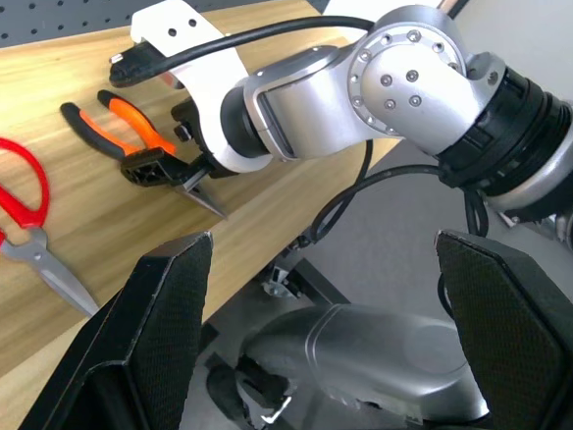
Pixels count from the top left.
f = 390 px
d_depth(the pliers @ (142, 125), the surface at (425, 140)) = 14 centimetres
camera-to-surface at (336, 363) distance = 39 centimetres
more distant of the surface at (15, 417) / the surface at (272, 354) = the surface at (272, 354)
